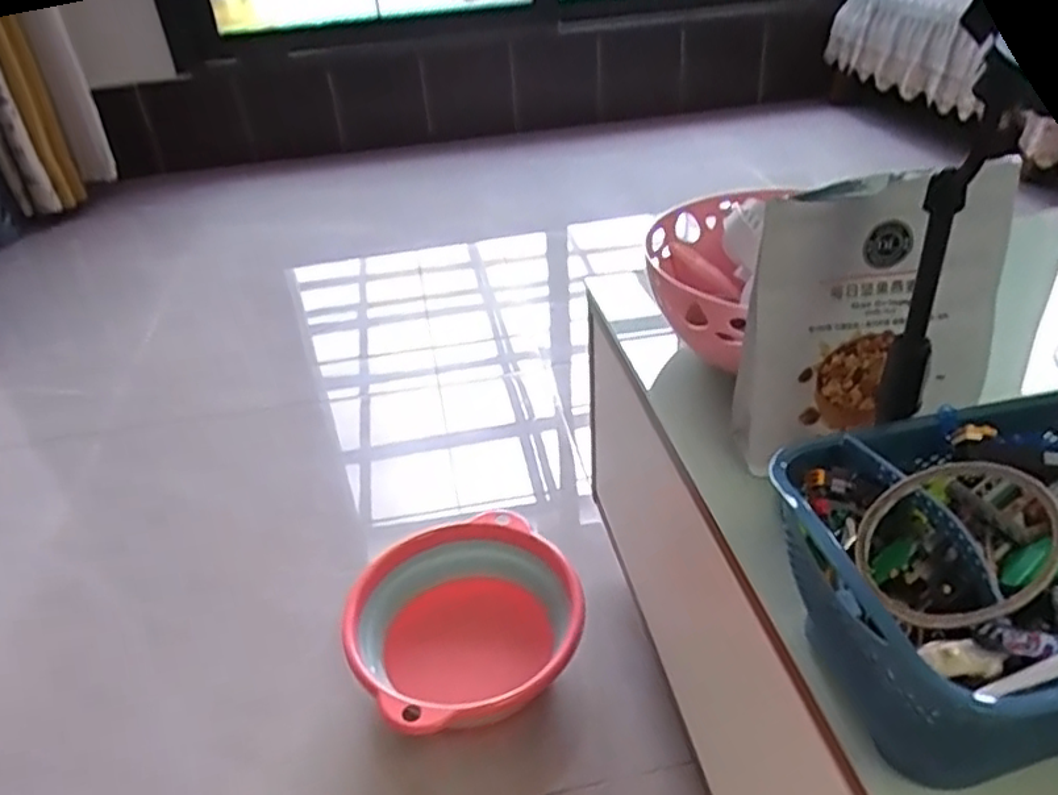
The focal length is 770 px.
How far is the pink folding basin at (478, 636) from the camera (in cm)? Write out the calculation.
Edge pixels: (341, 622), (585, 622)
Physical span: about 28.5 cm
Span in pixels = 585 - 341 = 244 px
Depth = focal length * physical span / span in pixels = 770 * 28.5 / 244 = 89.9 cm
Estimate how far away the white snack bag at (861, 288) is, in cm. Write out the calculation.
Edge pixels: (1015, 156), (752, 472)
Physical span: about 28.4 cm
Span in pixels = sqrt((1015 - 752)^2 + (472 - 156)^2) = 411 px
Depth = focal length * physical span / span in pixels = 770 * 28.4 / 411 = 53.2 cm
